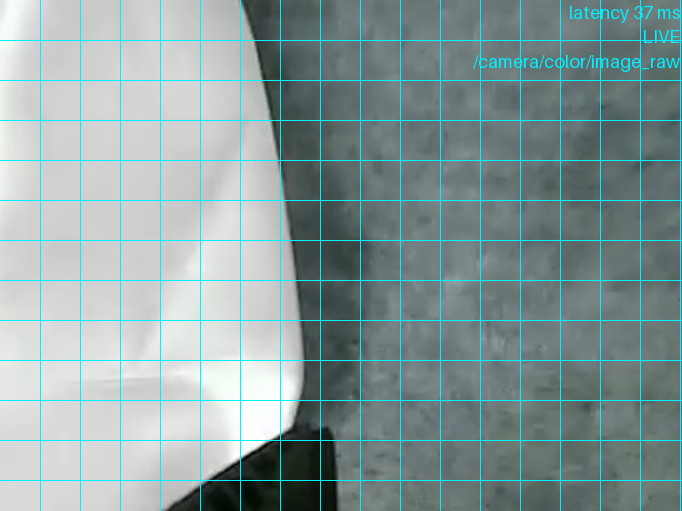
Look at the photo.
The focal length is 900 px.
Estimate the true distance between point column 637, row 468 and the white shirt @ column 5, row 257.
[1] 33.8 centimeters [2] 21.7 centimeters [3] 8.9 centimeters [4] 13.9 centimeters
4
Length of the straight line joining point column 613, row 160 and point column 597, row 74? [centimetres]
1.7 centimeters
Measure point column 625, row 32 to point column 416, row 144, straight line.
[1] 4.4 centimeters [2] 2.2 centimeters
1
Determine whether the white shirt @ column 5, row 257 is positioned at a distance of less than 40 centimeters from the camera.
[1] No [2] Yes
2
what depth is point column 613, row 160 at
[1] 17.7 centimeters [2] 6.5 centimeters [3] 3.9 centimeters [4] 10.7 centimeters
1
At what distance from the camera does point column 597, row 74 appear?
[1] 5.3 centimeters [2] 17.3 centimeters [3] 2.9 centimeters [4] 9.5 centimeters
2
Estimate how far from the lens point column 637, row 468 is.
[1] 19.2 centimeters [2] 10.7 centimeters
1
